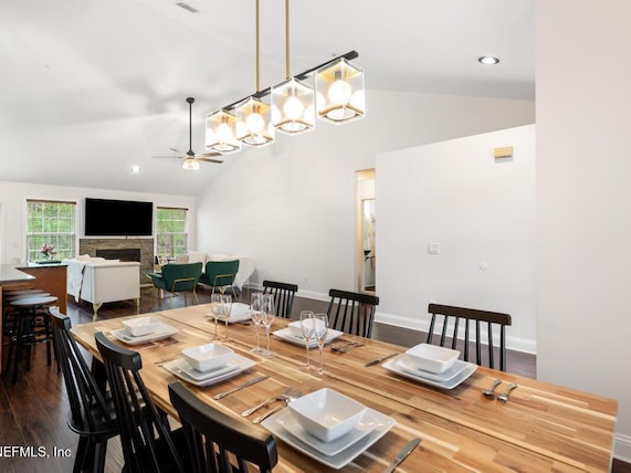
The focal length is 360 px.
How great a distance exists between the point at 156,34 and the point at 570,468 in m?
5.60

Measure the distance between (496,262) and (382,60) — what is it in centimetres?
265

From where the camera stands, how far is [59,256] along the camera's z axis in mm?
8097

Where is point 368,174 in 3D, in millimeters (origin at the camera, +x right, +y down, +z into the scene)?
(1025, -1221, 7008)

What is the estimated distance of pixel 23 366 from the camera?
338 cm

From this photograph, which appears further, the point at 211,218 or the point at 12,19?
the point at 211,218

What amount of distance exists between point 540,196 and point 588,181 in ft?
0.83

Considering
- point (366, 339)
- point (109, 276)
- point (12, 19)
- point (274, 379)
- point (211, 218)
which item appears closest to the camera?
point (274, 379)

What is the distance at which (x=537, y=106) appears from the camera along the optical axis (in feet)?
7.98

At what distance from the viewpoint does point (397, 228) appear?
5.01 meters

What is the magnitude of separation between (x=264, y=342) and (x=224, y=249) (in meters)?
7.81

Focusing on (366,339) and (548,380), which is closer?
(366,339)

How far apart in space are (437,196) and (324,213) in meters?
2.82

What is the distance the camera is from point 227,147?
261 centimetres

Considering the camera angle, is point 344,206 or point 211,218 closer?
point 344,206

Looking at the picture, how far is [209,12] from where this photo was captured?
3780 millimetres

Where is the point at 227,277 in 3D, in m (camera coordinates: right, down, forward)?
(-1.79, 0.84, 7.09)

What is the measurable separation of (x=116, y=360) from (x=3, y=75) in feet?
18.8

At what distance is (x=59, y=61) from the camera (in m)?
4.68

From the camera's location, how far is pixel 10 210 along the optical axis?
7.37 meters

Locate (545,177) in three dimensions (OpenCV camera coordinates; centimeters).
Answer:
(150, -39, 239)

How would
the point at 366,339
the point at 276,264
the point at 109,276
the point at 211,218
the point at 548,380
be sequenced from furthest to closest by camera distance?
the point at 211,218 → the point at 276,264 → the point at 109,276 → the point at 548,380 → the point at 366,339

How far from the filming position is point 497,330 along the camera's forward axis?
410 centimetres
